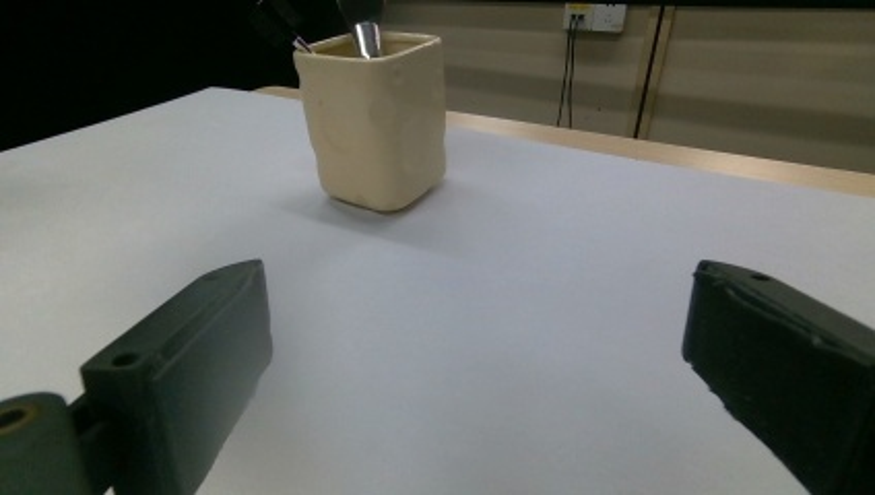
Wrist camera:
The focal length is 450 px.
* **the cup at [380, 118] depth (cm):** 28
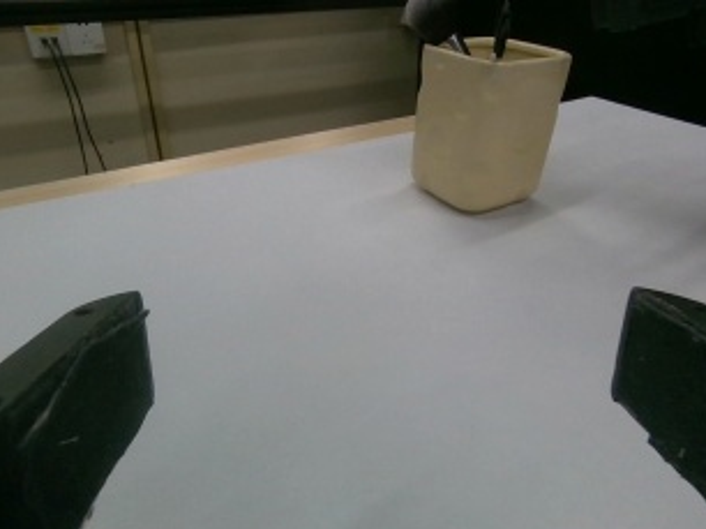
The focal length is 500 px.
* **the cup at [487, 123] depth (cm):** 33
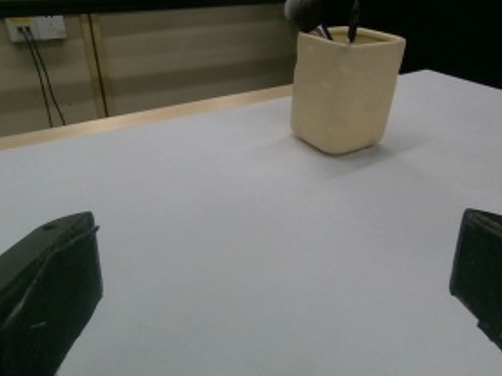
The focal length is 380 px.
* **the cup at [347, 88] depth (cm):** 34
